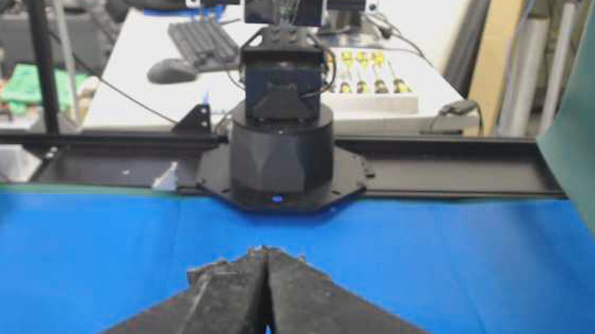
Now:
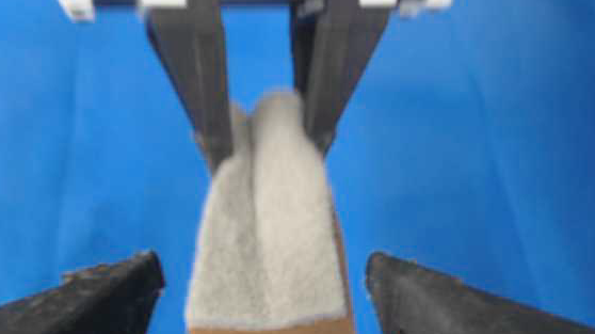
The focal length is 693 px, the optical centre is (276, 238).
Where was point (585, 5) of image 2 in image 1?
[565, 269]
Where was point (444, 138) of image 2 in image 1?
out of view
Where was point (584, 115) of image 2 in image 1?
out of view
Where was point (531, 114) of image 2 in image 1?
out of view
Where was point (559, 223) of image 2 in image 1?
out of view
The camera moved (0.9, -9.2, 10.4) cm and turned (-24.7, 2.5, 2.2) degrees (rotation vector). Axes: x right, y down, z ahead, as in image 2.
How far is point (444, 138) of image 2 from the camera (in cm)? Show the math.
Same point in image 1: out of view, so can't triangulate
Depth: about 47.3 cm
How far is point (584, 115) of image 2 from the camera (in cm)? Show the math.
Same point in image 1: out of view, so can't triangulate
Depth: about 48.9 cm
